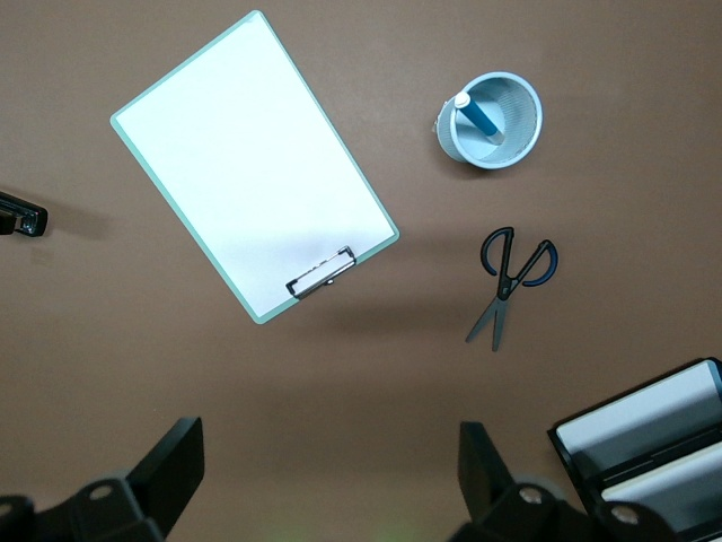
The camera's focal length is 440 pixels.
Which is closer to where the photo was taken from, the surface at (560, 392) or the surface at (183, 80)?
Of the surface at (560, 392) and the surface at (183, 80), the camera is closer to the surface at (183, 80).
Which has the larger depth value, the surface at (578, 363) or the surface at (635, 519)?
Ranking the surface at (578, 363) and the surface at (635, 519) by depth, the farther comes out as the surface at (578, 363).
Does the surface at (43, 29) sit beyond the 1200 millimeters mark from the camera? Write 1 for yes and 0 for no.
0
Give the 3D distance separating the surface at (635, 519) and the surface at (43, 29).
The distance of the surface at (635, 519) from the surface at (43, 29) is about 676 millimeters.
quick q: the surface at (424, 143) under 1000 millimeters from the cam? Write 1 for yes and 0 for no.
1
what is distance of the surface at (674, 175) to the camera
In this image, the depth of the surface at (674, 175) is roughly 524 millimeters.
